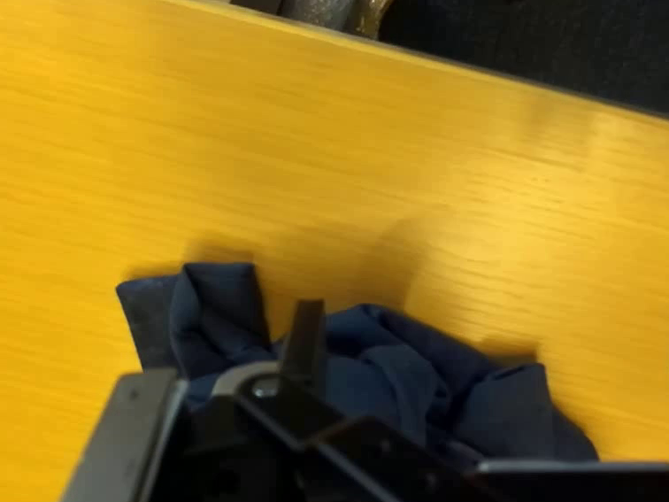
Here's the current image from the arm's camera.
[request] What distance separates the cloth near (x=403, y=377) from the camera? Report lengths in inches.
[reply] Approximately 10.1 inches
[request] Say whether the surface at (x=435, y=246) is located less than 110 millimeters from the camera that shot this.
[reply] No
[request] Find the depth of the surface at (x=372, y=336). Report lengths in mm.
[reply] Approximately 280 millimeters
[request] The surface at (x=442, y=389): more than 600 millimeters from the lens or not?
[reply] No
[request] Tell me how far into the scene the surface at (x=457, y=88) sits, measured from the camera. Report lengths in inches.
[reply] Approximately 10.0 inches
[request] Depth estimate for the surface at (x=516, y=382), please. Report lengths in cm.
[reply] Approximately 27.8 centimeters
